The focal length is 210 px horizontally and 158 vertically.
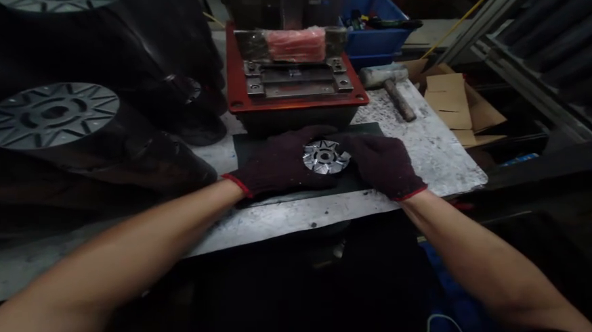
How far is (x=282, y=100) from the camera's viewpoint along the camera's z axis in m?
0.273

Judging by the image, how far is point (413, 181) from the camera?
25.6 centimetres

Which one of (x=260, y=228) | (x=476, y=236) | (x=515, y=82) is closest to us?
(x=476, y=236)

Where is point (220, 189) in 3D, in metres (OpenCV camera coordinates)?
(-0.089, 0.037, 0.268)

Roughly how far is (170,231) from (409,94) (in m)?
0.525

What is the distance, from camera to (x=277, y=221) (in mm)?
319

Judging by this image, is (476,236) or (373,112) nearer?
(476,236)

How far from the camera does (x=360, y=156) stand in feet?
0.907

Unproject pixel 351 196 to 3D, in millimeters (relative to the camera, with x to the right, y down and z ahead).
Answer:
(88, 63, 332)

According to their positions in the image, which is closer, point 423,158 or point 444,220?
point 444,220

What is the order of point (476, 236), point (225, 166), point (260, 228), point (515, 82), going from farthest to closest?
point (515, 82)
point (225, 166)
point (260, 228)
point (476, 236)

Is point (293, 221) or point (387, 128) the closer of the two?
point (293, 221)

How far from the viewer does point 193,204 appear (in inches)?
10.21

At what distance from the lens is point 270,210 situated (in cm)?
32.6

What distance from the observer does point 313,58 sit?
258mm

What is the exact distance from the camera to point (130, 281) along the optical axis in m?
0.264

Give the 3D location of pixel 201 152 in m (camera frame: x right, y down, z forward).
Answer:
(-0.156, -0.031, 0.375)

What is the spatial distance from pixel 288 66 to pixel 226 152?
20.4 centimetres

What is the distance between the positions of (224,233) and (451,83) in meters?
0.762

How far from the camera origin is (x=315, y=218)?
1.041 ft

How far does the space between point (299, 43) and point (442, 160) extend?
0.340 m

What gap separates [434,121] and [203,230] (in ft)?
1.544

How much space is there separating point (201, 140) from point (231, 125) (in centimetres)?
6.9
